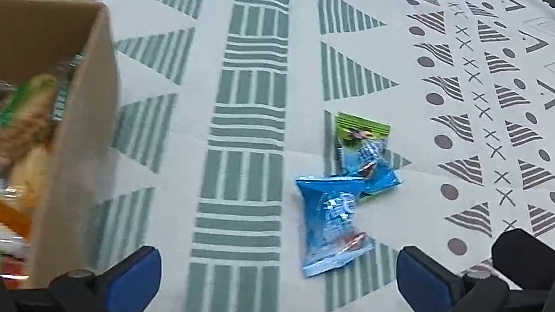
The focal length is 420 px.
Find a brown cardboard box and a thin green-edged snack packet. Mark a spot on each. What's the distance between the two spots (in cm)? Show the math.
Brown cardboard box: pixel (11, 39), depth ≈ 21.9 cm
Thin green-edged snack packet: pixel (361, 137), depth ≈ 28.8 cm
Offset in the image plane ≈ 23.1 cm
Depth offset = 28.8 − 21.9 = 6.9 cm
Total distance = √(offset in the image plane² + depth offset²) = √(23.1² + 6.9²) = 24.1 cm
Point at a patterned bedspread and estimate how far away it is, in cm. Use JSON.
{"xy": [251, 29], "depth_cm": 36.0}
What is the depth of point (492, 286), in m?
0.09
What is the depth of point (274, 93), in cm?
32.2
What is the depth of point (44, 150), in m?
0.19
